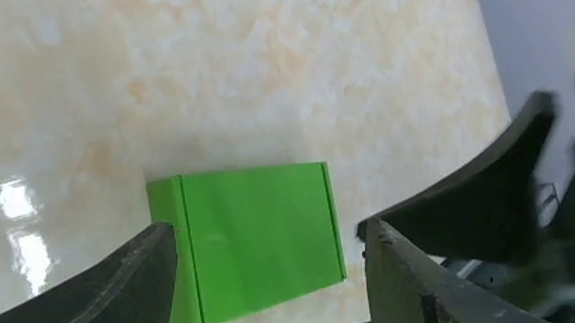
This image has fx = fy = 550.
Would the bright green die-cut card box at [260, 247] remain out ahead of the end effector after it moves 5 cm forward? True or false?
=> True.
